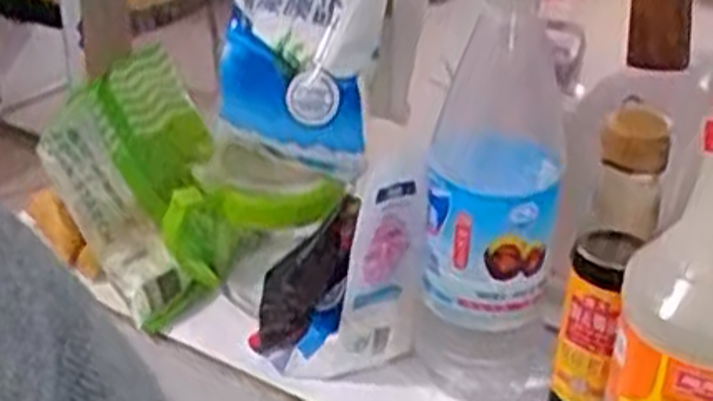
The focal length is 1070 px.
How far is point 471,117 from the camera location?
0.604 meters

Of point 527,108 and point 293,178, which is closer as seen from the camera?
point 527,108

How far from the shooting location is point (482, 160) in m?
0.594

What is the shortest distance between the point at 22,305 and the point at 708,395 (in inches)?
13.54

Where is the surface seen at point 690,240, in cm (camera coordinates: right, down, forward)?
(14.9, 1.8, 48.9)

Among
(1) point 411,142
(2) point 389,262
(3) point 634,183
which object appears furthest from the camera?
(1) point 411,142

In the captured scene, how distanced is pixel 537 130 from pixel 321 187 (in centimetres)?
13.4

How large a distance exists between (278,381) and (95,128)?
20.4cm

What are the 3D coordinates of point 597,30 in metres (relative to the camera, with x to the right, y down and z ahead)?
(0.131, -0.093, 0.595)

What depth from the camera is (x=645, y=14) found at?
0.560 metres

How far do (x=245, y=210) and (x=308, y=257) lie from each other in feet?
0.302

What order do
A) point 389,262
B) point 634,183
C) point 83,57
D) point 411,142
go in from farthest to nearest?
1. point 83,57
2. point 411,142
3. point 389,262
4. point 634,183

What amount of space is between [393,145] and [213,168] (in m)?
0.116

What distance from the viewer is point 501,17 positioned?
53.4 cm

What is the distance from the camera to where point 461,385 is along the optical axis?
61.3 centimetres

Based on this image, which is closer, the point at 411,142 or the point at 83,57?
the point at 411,142

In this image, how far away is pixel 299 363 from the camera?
618 mm

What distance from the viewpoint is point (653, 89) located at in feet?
1.790

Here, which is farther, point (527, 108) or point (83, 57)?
point (83, 57)

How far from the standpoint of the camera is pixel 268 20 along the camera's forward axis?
0.611 m

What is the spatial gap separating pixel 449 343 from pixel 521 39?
17.6cm

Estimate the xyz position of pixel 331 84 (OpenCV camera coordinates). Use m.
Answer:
(-0.014, -0.065, 0.596)

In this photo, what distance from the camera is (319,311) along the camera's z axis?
2.010 ft
